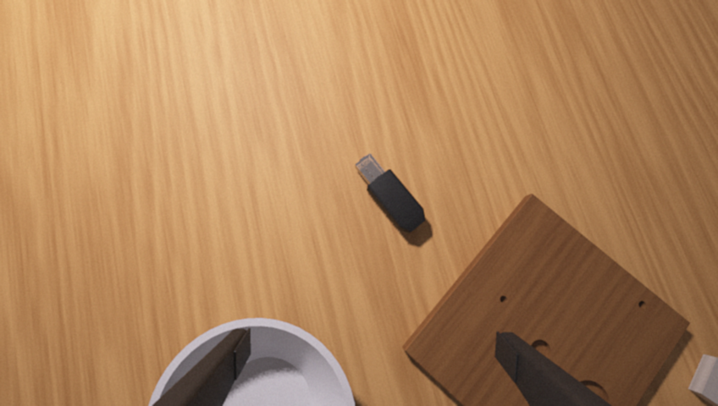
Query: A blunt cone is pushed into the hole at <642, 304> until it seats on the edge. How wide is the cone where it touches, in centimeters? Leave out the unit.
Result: 0.4
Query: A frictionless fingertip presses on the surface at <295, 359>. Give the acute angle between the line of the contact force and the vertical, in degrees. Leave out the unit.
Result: 49
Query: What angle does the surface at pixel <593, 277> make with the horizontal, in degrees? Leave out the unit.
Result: 0
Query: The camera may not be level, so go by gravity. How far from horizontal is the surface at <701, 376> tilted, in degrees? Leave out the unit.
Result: 90
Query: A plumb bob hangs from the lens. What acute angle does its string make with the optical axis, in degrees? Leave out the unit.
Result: 11
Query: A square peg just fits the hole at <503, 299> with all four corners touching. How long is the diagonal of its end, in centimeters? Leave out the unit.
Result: 0.4
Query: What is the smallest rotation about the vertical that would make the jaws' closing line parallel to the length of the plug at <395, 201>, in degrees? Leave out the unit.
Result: 51
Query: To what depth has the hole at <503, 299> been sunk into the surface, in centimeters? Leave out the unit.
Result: 0.4
